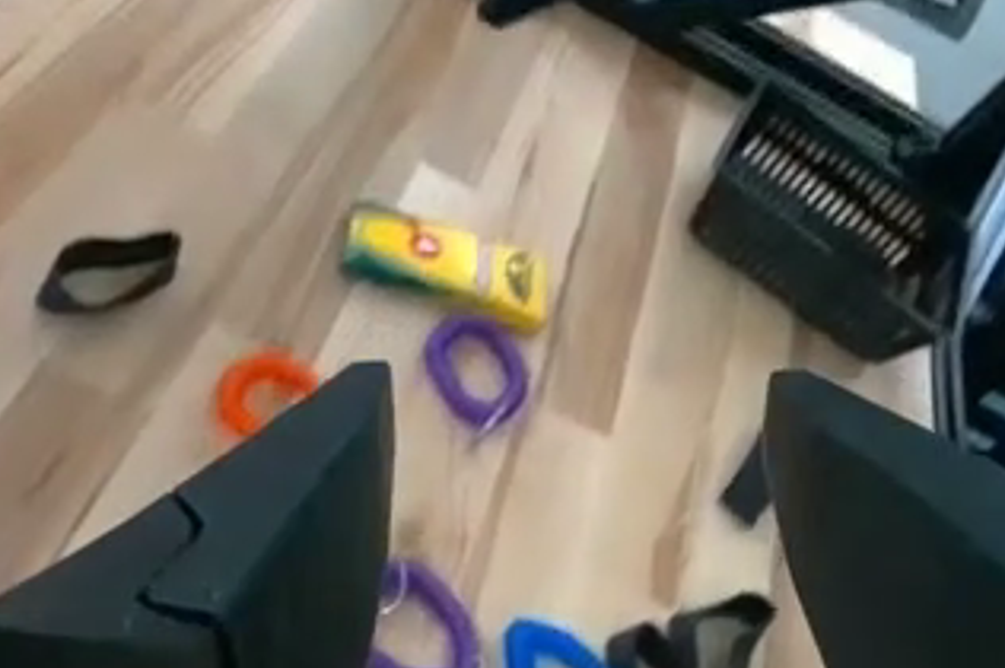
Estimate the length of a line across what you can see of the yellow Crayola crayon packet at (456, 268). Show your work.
Real span: about 9.5 cm
Edges: (347, 232), (544, 297)
Apparent span = sqrt((544 - 347)^2 + (297 - 232)^2) = 207 px
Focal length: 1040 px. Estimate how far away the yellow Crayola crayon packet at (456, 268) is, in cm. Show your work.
Distance = focal length * real span / apparent span = 1040 * 9.5 / 207 = 47.7 cm
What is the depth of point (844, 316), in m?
0.555
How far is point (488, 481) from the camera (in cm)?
42.5
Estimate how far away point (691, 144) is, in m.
0.631
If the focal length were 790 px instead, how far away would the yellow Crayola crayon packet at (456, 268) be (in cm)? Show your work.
Distance = focal length * real span / apparent span = 790 * 9.5 / 207 = 36.3 cm
